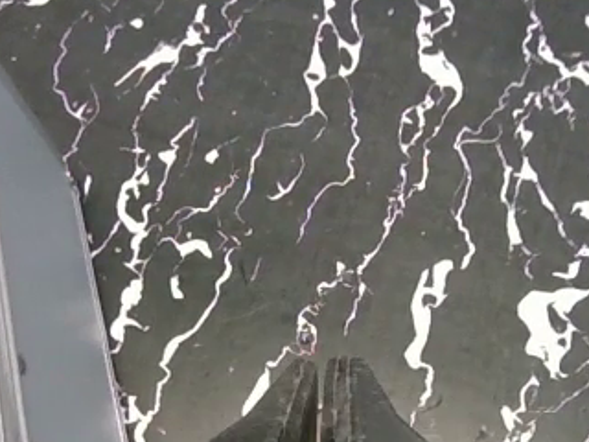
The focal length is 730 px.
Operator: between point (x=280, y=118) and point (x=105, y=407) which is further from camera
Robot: Point (x=280, y=118)
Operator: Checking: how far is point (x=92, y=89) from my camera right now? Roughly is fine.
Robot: Roughly 15 inches
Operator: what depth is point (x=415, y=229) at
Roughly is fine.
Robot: Roughly 13 inches
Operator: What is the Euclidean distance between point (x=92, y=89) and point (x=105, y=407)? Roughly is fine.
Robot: Roughly 7 inches
